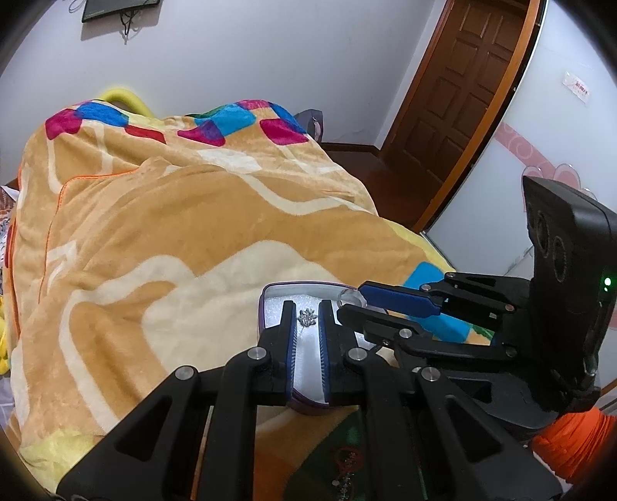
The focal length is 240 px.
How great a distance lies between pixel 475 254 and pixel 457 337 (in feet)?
3.41

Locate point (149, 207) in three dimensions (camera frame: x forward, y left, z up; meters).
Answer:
(0.187, 0.154, 0.039)

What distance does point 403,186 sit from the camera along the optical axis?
6.027ft

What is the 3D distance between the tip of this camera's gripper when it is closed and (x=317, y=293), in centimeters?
5.7

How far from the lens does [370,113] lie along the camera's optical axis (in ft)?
5.69

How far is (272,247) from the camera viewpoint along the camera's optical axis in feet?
0.74

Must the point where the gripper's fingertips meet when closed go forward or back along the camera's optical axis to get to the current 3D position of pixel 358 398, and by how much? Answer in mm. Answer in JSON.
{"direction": "back", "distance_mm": 66}

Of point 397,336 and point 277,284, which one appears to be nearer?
point 397,336

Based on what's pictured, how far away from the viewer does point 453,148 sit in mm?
1419

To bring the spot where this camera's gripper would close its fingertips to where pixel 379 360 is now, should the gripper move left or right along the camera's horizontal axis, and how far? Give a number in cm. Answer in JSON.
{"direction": "right", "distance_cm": 2.5}

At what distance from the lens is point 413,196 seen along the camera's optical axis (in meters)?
1.77

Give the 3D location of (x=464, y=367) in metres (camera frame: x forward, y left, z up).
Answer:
(0.085, -0.074, -0.056)

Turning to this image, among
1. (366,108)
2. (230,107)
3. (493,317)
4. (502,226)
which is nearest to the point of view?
(493,317)

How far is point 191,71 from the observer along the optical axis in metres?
0.85

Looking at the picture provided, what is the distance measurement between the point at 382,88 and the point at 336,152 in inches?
27.70

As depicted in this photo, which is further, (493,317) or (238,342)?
(238,342)

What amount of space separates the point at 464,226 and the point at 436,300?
113.6 cm

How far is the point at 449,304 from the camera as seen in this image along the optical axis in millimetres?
136

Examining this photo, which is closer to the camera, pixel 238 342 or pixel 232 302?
pixel 238 342

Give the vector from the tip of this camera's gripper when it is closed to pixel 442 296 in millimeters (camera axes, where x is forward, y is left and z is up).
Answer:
(8, -89, 2)

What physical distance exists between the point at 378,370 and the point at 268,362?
38 mm

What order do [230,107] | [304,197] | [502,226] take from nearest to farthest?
[304,197] → [230,107] → [502,226]

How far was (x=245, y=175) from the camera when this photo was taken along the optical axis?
273 millimetres

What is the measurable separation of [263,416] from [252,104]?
69.9cm

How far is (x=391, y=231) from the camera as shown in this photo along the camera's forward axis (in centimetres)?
30.4

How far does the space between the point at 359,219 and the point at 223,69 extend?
123.4 centimetres

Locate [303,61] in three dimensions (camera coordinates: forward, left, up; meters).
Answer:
(1.116, 0.034, 1.141)
